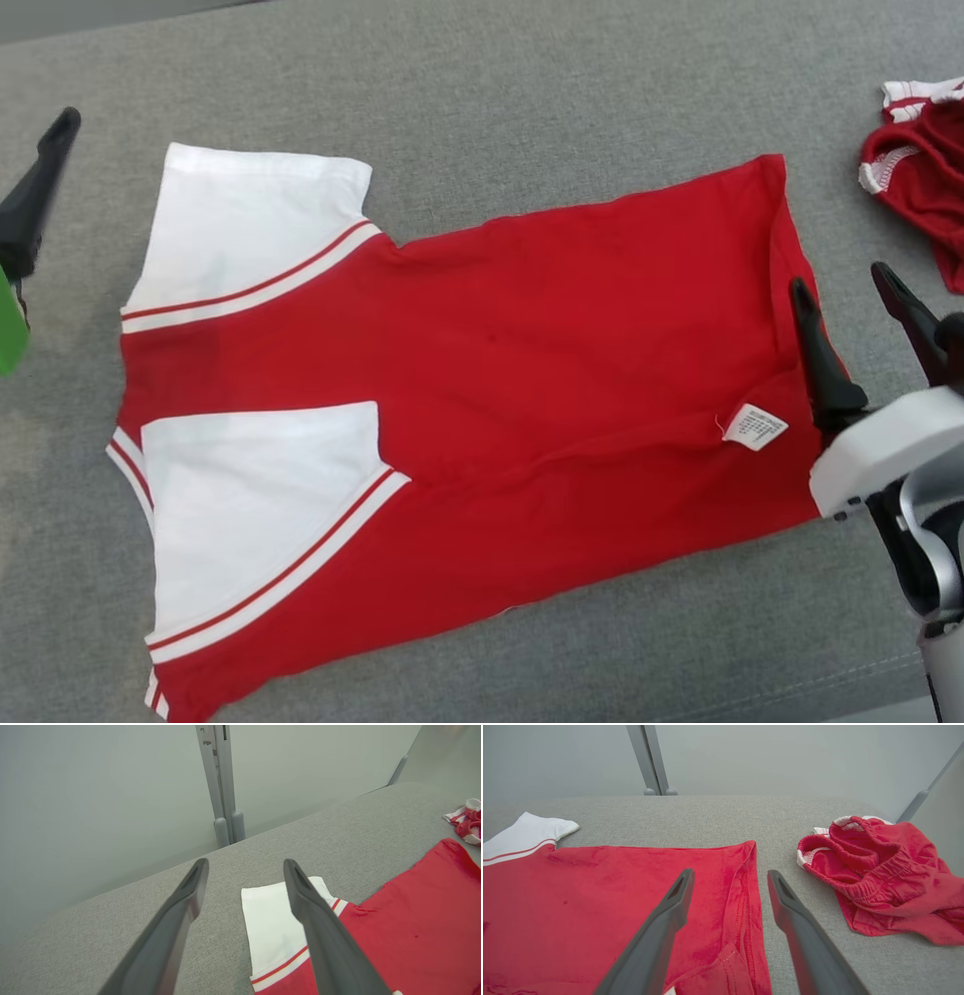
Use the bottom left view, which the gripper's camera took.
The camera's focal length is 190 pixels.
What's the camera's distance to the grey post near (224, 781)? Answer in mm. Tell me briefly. The grey post near (224, 781) appears at a camera distance of 528 mm.
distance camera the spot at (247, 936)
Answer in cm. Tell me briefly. Measured from the camera, the spot at (247, 936) is 24.6 cm away.
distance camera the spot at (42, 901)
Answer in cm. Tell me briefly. The spot at (42, 901) sits 49.5 cm from the camera.
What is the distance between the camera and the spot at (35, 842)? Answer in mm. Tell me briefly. The depth of the spot at (35, 842) is 395 mm.
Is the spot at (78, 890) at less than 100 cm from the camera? yes
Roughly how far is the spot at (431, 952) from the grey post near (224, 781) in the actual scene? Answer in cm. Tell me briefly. distance from the spot at (431, 952) to the grey post near (224, 781) is roughly 54.2 cm
